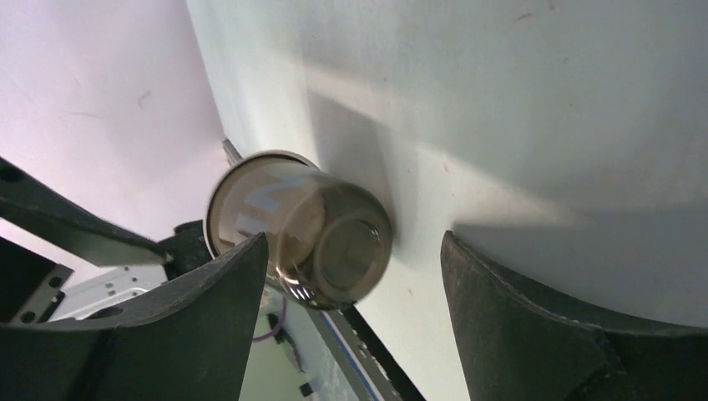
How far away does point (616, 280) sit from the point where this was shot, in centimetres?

Estimated at 9.2 cm.

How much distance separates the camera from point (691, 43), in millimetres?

Looks like 64 mm.

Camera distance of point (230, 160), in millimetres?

Looks like 733 mm.

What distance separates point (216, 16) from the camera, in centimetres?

Approximately 41.8 cm.

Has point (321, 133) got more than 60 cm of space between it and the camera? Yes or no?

no

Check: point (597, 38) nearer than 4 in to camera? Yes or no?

yes

